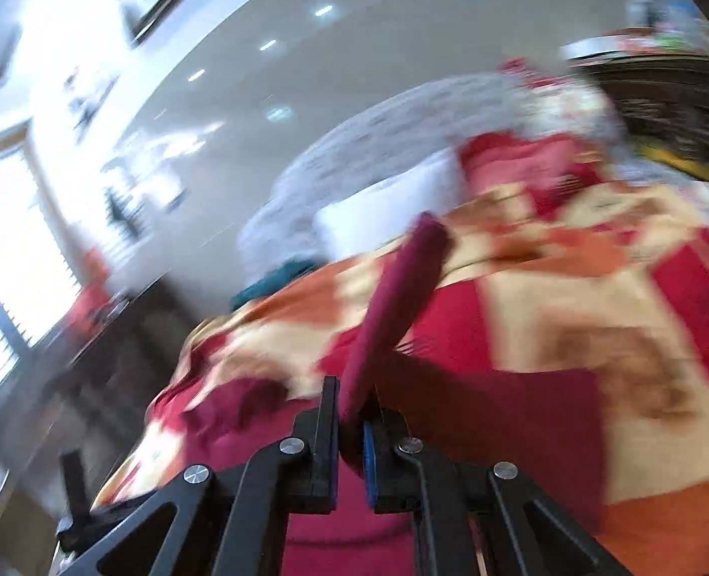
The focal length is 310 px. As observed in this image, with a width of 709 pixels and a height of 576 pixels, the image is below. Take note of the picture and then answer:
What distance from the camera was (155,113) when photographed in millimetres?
1148

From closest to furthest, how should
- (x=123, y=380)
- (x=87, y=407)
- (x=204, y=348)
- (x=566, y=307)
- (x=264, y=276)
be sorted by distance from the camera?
(x=566, y=307), (x=204, y=348), (x=264, y=276), (x=87, y=407), (x=123, y=380)

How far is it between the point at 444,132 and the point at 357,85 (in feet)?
1.539

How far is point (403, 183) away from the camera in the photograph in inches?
29.83

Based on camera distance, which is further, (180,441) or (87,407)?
(87,407)

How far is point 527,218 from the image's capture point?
0.577 m

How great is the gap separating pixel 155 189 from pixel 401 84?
1.351 m

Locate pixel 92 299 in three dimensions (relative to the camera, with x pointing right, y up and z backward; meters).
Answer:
(-1.715, -0.045, -1.481)

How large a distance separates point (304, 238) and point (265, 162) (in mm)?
501

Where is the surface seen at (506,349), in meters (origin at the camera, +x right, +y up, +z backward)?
(0.163, -0.063, -0.297)

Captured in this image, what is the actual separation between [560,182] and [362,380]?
667mm

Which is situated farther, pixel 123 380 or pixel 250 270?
pixel 123 380

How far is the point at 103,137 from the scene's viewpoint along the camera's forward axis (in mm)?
1252

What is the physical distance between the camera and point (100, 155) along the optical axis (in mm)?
1326

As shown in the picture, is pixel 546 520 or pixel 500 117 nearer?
pixel 546 520

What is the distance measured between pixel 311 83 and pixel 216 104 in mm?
457

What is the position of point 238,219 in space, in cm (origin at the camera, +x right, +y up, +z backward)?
(-55.2, 33.5, -138.6)

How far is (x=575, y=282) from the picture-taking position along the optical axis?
0.304 meters

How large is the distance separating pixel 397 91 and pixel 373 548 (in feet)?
3.998

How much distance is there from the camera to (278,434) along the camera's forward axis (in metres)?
0.330

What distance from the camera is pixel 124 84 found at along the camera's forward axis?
105.7 cm

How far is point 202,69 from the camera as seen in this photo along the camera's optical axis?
100.7 centimetres

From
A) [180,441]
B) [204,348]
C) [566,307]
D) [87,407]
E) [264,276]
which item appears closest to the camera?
[566,307]
